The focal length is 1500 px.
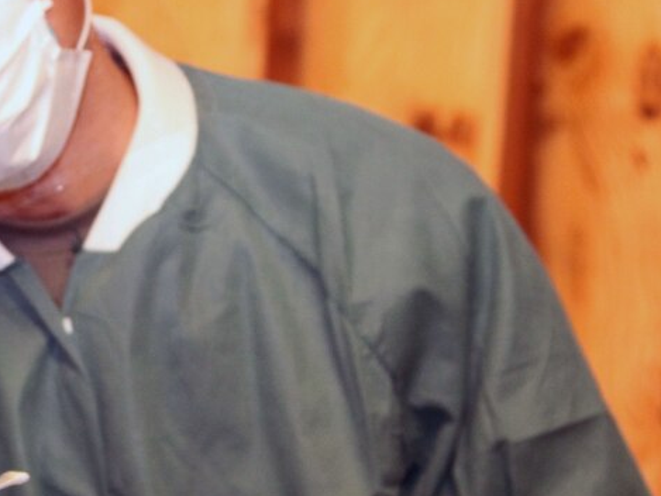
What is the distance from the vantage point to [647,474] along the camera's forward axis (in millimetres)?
1871

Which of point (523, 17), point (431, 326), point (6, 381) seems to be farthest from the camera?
point (523, 17)

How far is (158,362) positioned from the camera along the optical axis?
1007 mm

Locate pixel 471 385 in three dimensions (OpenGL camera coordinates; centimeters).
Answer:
(11, -11, -117)

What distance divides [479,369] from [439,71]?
0.83 m

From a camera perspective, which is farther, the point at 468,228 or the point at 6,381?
the point at 468,228

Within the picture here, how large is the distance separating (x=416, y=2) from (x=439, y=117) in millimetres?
149

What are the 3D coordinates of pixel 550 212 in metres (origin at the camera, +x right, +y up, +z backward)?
(0.28, 0.04, -1.95)

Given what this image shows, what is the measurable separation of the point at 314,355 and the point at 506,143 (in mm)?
874

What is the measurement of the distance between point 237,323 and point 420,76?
3.14ft

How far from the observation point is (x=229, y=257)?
3.52 ft

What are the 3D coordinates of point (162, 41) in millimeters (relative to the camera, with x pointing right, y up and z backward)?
(-126, 155, -1132)

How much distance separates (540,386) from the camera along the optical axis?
46.8 inches

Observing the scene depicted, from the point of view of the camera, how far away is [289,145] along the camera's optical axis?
3.86ft

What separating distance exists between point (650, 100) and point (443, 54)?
0.26m

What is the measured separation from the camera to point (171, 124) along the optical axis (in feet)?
3.61

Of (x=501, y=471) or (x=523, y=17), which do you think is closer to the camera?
(x=501, y=471)

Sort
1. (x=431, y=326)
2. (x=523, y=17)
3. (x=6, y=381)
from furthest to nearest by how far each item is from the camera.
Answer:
(x=523, y=17) → (x=431, y=326) → (x=6, y=381)

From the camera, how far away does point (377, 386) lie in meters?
1.09

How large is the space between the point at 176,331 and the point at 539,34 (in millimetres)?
1052

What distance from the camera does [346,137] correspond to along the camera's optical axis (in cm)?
123

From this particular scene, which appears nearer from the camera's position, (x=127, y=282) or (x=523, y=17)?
(x=127, y=282)

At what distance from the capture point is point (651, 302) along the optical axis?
6.18ft
